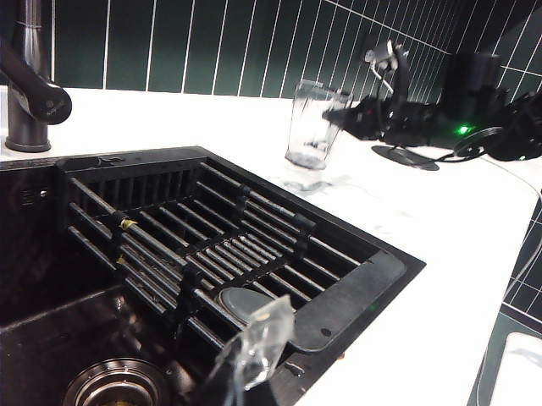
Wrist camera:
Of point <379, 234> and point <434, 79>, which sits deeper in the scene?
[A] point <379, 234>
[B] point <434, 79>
B
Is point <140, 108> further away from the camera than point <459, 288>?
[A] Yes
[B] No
A
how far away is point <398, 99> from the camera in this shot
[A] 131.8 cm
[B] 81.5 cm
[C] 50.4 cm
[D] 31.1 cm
C
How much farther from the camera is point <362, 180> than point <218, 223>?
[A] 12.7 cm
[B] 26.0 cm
A
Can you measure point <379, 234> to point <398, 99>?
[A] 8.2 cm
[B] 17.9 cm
B
